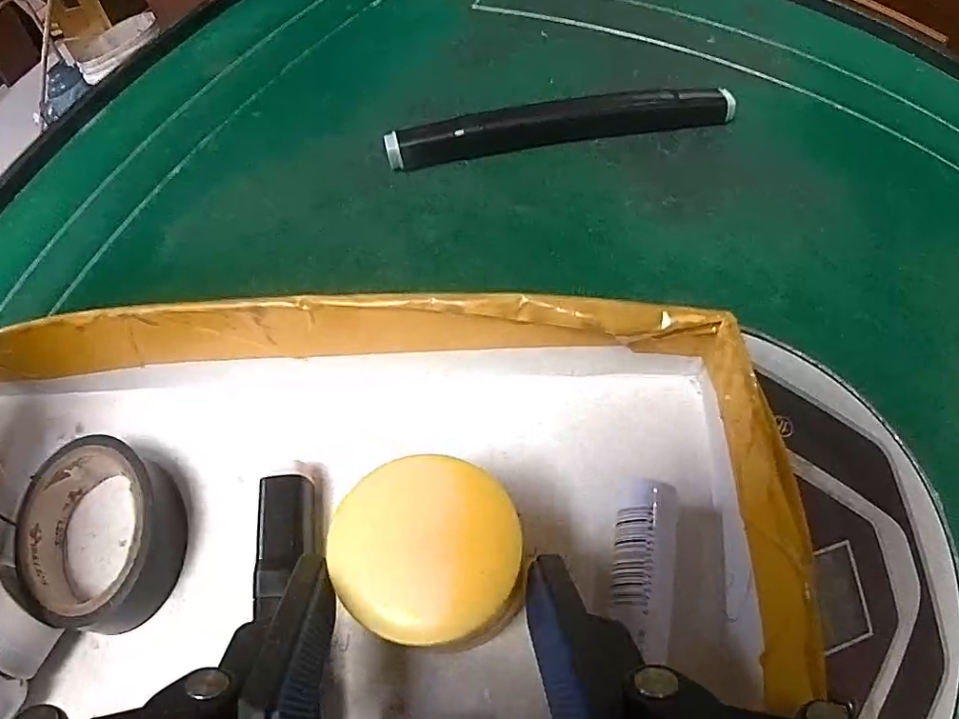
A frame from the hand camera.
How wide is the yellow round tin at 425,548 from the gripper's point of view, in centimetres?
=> 3.8 centimetres
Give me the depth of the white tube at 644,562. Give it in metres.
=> 0.125 metres
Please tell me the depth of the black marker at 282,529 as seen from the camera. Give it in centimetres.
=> 13.9 centimetres
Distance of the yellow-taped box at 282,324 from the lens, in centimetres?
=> 14.4 centimetres
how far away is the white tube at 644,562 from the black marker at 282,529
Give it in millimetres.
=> 87 millimetres
